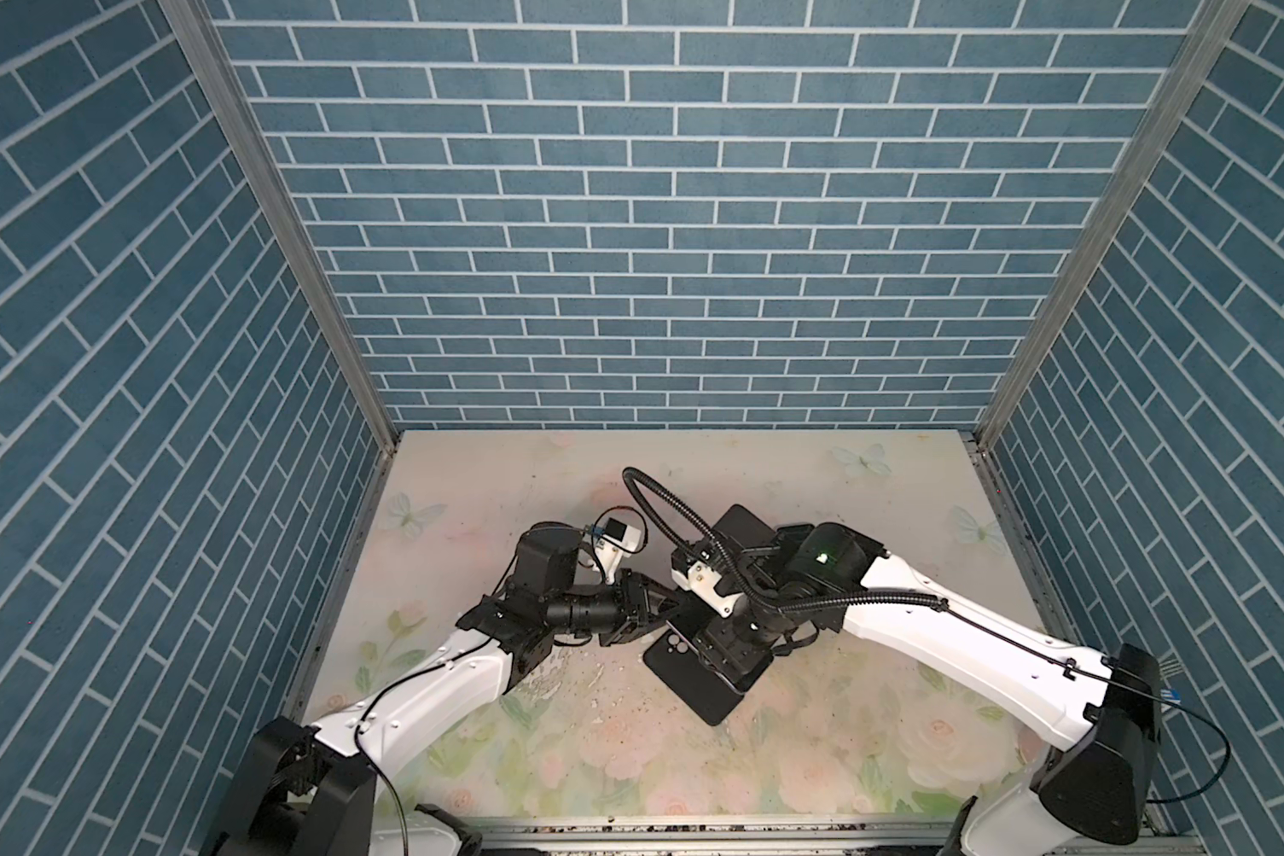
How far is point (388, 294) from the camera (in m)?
1.031
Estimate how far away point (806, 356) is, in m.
1.132
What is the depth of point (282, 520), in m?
0.934
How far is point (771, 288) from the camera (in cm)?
102.5
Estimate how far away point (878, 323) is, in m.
1.072
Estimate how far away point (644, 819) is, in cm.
81.4
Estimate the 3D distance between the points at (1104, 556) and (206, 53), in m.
1.376
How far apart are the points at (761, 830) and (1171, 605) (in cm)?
61.2
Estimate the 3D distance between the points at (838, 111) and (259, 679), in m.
1.102
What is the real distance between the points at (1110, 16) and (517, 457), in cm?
106.7
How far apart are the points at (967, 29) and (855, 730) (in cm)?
90.6
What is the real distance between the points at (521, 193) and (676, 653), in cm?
71.1
